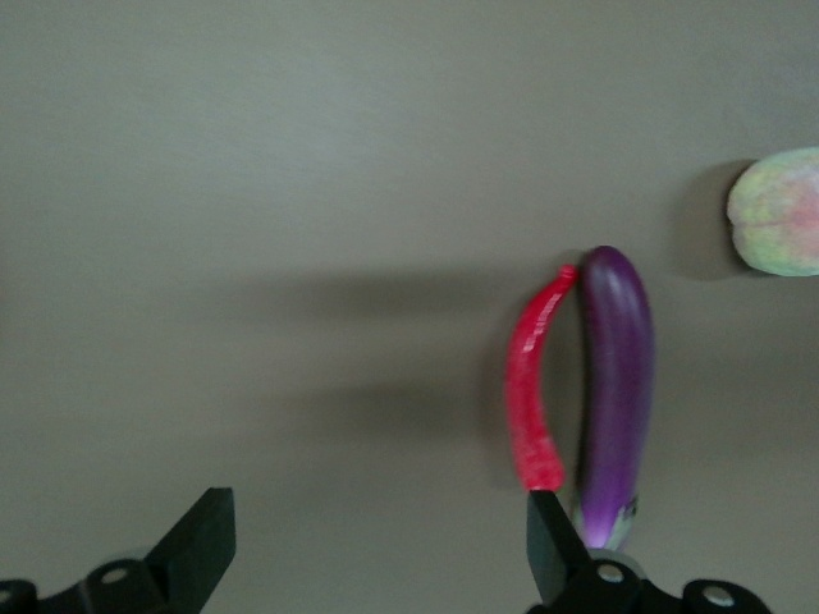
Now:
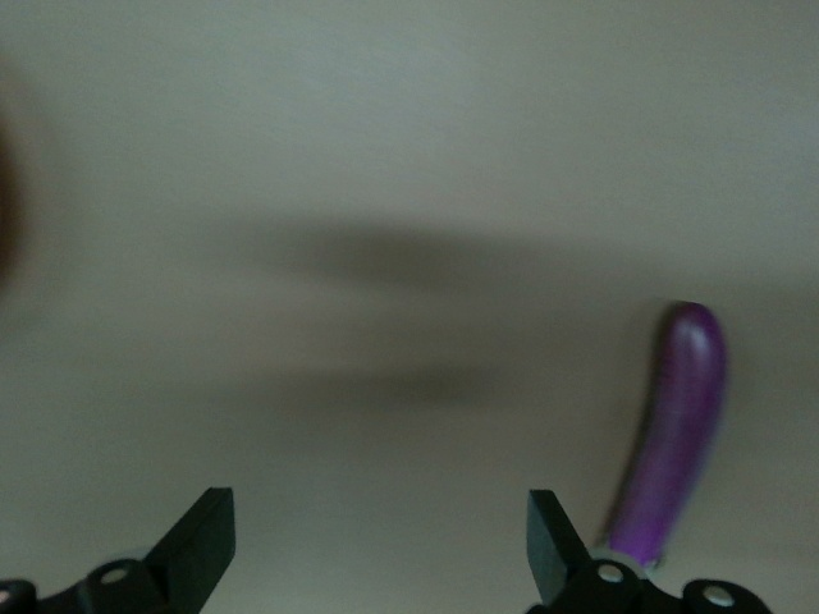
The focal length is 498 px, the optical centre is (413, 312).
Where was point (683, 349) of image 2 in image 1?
[602, 292]
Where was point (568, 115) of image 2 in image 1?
[439, 92]
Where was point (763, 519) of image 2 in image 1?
[731, 450]
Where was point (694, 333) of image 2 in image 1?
[607, 273]
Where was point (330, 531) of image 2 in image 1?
[305, 544]
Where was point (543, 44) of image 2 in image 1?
[399, 32]
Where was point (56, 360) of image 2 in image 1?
out of view
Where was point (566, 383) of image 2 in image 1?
[501, 348]
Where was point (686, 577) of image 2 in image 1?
[672, 524]
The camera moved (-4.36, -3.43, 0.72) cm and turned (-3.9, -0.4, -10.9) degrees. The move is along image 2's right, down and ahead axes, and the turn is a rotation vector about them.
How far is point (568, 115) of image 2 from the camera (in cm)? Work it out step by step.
In image 1: (439, 92)
Lens distortion: small
Corrected for the turn = (439, 92) rotated by (3.9, 0.4, 10.9) degrees = (489, 60)
Shift in x = 489 - 568 = -79 px
Pixels from centre = 489 - 413 = 76 px
Depth = (focal length * move right - pixels from centre * move ahead) / shift = (498 * (-4.36) - 76 * 0.72) / (-79) = (-2171.28 - 54.72) / (-79) = -2226 / (-79) = 28.2 cm
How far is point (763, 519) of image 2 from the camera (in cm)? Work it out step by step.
In image 1: (731, 450)
Lens distortion: small
Corrected for the turn = (731, 450) rotated by (3.9, 0.4, 10.9) degrees = (701, 471)
Shift in x = 701 - 763 = -62 px
Pixels from centre = 701 - 413 = 288 px
Depth = (focal length * move right - pixels from centre * move ahead) / shift = (498 * (-4.36) - 288 * 0.72) / (-62) = (-2171.28 - 207.36) / (-62) = -2378.64 / (-62) = 38.4 cm
